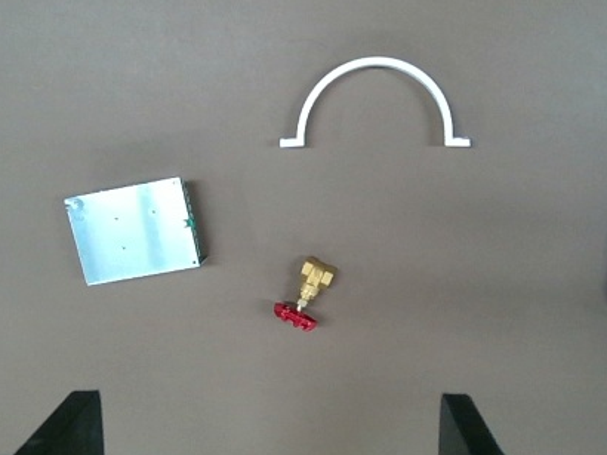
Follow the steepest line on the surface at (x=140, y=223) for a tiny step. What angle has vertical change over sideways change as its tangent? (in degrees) 1
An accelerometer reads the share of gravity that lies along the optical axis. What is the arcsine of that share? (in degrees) 78
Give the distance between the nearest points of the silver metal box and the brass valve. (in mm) 106
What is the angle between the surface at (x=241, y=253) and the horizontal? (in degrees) 0
